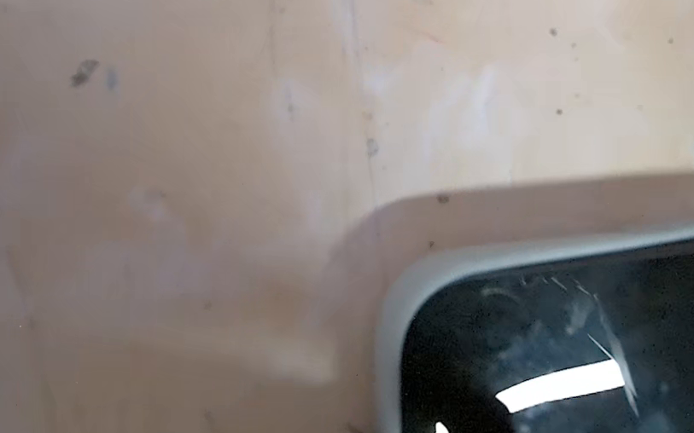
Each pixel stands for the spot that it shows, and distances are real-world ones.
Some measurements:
Question: The spot at pixel (388, 378) and the spot at pixel (322, 11): distance? Reply in plain English.
Answer: ~0.056 meters

Question: From this vantage point, how far off is the spot at pixel (263, 3)? Reply in plain English.
Answer: Depth: 0.092 meters.

Question: Please determine how far apart the spot at pixel (286, 12) and the spot at pixel (54, 389) are. Reply in plain English.
Answer: Roughly 0.062 meters in a straight line.

Question: How far is the spot at pixel (358, 349) from where the picture was taken? Reply in plain English.
Answer: Close to 0.102 meters.

Question: Are the camera and the spot at pixel (388, 378) more than 0.04 meters apart?
Answer: Yes

